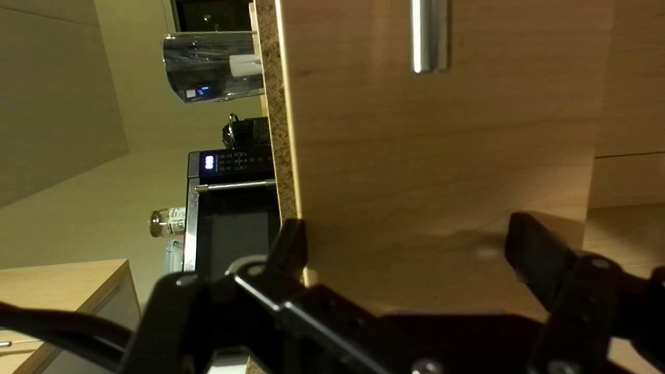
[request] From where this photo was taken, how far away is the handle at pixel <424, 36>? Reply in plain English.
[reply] About 10.6 cm.
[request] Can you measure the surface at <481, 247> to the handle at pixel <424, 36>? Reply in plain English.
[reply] 9.3 cm or so.
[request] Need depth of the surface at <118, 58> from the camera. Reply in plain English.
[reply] It's 460.5 cm away.
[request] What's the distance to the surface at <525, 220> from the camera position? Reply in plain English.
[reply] 14.8 cm, roughly.
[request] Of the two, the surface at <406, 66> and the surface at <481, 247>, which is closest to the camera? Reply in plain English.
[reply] The surface at <406, 66> is nearer the lens.
